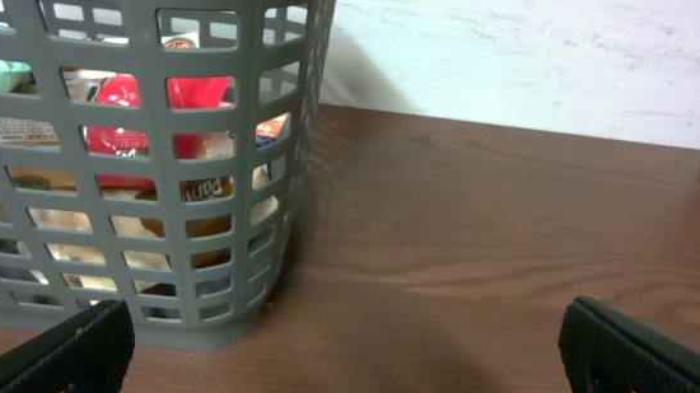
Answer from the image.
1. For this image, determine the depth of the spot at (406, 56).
Around 0.570 m.
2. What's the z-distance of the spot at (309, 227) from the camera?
Around 0.381 m.
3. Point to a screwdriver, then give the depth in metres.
I'd need a view that shows the screwdriver, and this one doesn't.
